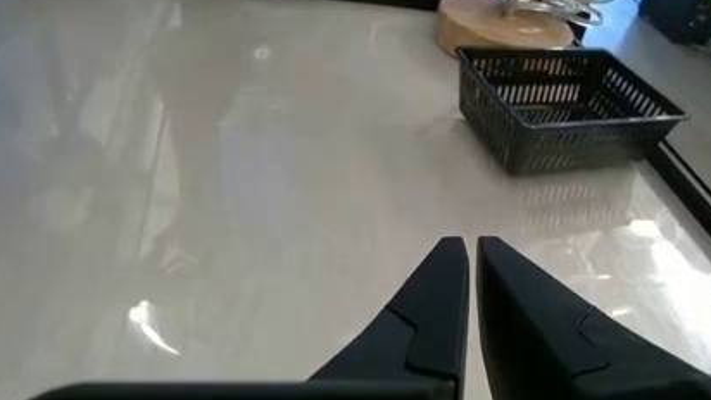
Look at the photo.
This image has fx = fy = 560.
spatial distance the surface at x=85, y=266 to the surface at x=75, y=269 ... 5mm
measured distance the surface at x=685, y=50 to the surface at x=166, y=288 ... 3454mm
3D dist the surface at x=130, y=361 to the surface at x=563, y=357 ... 233mm
depth of the surface at x=166, y=288 ... 287mm
camera distance the surface at x=335, y=195 minus the surface at x=563, y=357 ... 295mm
closest between the surface at x=130, y=361 and the surface at x=685, y=50 ... the surface at x=130, y=361
distance camera to the surface at x=85, y=266 ... 292mm
